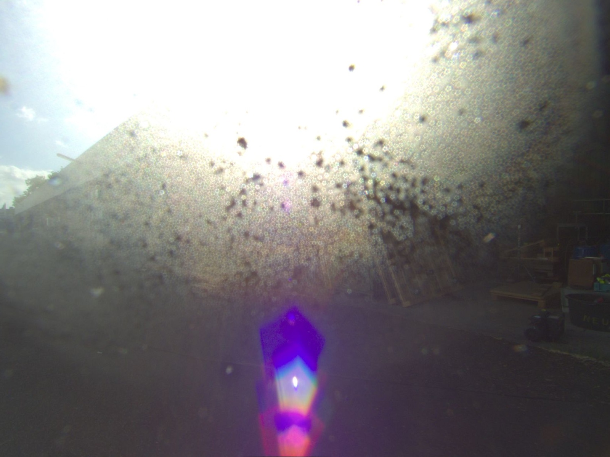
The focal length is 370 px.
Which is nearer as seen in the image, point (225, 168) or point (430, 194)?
point (430, 194)

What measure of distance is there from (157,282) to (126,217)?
12.7m

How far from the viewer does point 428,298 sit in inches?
246

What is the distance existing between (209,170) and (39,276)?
16.4 metres

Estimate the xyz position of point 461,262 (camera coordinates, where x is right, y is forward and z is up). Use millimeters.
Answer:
(3161, 7754, -676)

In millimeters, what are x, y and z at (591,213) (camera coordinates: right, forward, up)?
(10854, 14861, 542)

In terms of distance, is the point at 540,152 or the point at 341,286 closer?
the point at 341,286

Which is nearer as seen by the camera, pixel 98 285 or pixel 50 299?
pixel 50 299

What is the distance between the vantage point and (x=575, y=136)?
1467 cm

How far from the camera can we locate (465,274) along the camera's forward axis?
27.3 feet

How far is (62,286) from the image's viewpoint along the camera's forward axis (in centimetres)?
832

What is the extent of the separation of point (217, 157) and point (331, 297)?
1662 centimetres

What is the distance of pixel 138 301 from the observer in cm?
670

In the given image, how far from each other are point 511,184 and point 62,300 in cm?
1635

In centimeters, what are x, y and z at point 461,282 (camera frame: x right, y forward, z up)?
(309, 757, -104)

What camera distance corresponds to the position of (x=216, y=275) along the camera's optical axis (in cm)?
789

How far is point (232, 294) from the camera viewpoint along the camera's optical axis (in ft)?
23.9

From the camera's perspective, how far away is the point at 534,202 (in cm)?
1721

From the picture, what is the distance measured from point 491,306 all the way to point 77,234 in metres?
27.7

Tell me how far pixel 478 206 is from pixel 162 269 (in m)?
10.3

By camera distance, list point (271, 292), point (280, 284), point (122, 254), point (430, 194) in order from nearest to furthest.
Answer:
point (271, 292) → point (280, 284) → point (430, 194) → point (122, 254)

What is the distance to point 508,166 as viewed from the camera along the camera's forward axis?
1802 centimetres

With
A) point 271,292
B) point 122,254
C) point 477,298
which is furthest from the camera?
point 122,254
